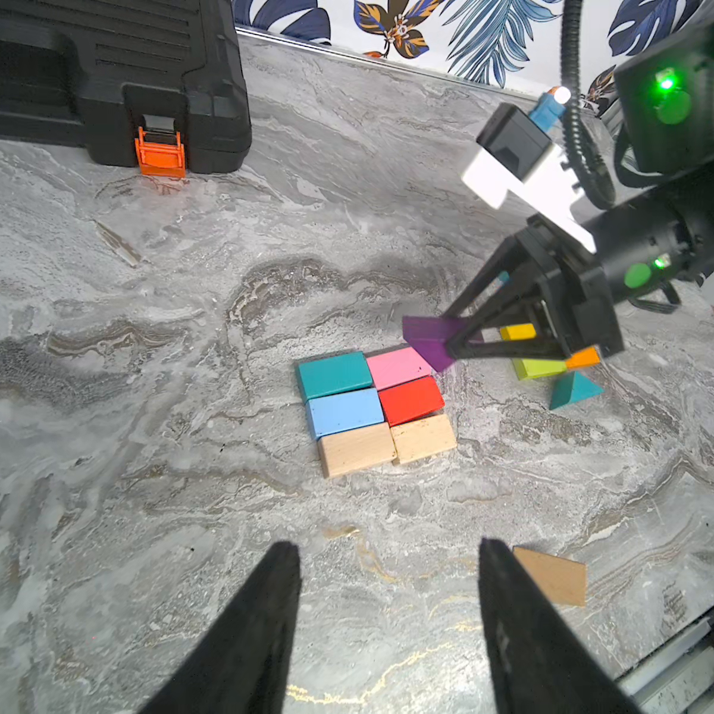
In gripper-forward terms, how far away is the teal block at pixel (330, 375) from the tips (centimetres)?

22.4 centimetres

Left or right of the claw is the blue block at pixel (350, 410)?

left

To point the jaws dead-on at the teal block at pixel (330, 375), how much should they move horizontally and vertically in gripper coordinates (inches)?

left by 2.0 inches, down by 3.5 inches

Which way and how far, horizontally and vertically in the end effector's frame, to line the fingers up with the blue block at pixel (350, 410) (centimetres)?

left by 3.4 centimetres, down by 11.0 centimetres

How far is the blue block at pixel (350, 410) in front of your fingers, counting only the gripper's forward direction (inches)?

8.1 inches

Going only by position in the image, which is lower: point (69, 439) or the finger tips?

the finger tips

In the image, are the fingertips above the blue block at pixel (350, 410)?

no

